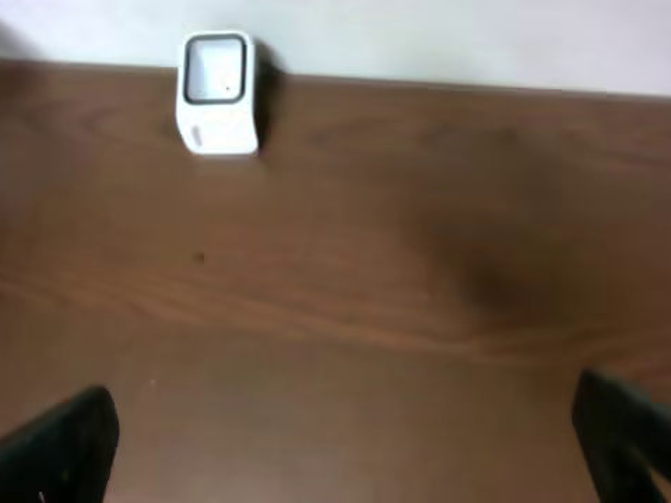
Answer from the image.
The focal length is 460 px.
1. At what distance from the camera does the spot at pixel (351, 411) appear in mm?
413
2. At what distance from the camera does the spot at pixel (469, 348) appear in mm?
429
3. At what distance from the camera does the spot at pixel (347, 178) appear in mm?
521
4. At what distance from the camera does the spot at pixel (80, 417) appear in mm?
83
